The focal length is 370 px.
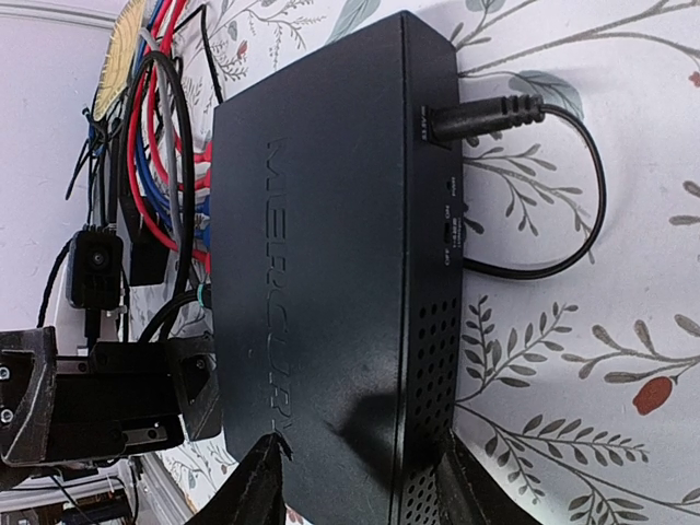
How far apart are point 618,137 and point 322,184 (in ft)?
0.253

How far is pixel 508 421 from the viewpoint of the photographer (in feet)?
0.296

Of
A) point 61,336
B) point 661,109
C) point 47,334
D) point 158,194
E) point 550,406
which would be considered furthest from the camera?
point 158,194

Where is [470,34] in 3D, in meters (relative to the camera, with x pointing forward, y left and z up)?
(0.093, -0.035, 0.067)

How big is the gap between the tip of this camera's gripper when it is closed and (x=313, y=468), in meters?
0.025

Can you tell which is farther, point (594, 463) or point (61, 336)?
point (61, 336)

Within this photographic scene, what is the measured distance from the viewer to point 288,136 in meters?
0.108

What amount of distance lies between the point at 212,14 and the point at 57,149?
0.574 metres

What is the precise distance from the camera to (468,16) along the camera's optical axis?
9.3 centimetres

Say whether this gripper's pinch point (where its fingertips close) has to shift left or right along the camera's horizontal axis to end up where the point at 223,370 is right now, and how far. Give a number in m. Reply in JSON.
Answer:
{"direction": "left", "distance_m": 0.055}

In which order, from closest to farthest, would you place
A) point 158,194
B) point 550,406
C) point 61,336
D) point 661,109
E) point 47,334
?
point 661,109 → point 550,406 → point 47,334 → point 61,336 → point 158,194

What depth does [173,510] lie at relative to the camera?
1.138ft

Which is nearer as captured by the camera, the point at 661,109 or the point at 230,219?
the point at 661,109

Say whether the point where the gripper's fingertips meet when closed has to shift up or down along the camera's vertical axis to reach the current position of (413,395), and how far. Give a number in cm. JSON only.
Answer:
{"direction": "up", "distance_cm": 2.0}

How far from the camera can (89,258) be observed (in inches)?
7.60

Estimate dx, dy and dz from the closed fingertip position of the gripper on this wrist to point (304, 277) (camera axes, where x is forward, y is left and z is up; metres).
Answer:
(0.011, 0.015, 0.048)

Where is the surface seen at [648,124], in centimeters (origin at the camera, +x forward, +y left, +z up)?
(6.3, -6.8, 3.2)

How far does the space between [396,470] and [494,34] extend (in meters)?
0.123

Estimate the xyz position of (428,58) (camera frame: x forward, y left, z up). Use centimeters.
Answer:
(8.4, -1.9, 5.1)

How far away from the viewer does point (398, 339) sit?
0.272 ft

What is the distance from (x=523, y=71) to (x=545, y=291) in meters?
0.058

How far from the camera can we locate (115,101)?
0.359 metres

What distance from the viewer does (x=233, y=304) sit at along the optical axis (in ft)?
0.445

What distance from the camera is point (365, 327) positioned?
8.9 centimetres

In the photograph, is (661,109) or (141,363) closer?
(661,109)

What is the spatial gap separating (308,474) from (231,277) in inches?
3.00

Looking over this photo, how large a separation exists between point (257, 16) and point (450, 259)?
0.179m
